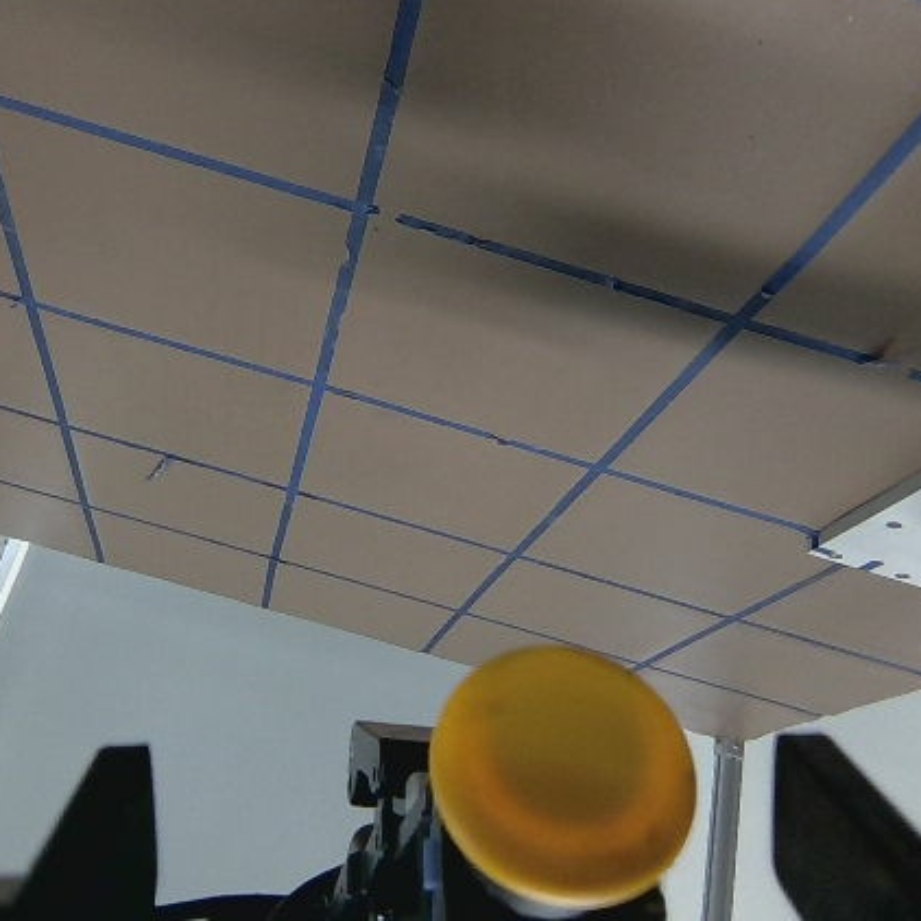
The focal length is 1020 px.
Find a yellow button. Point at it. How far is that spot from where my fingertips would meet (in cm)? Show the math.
Where the fingertips would meet: pixel (456, 762), depth ≈ 16.0 cm
Yellow button: pixel (564, 788), depth ≈ 14.1 cm
Forward = object depth - fingertip depth = 14.1 - 16.0 = -1.9 cm
Right of the fingertips ≈ 1.4 cm
Down from the fingertips ≈ -0.3 cm
Total distance = sqrt(forward^2 + right^2 + down^2) = sqrt((-1.9)^2 + 1.4^2 + (-0.3)^2) = 2.4 cm
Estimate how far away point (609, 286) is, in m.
0.620
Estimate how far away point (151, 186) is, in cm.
63.8
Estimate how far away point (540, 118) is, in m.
0.513
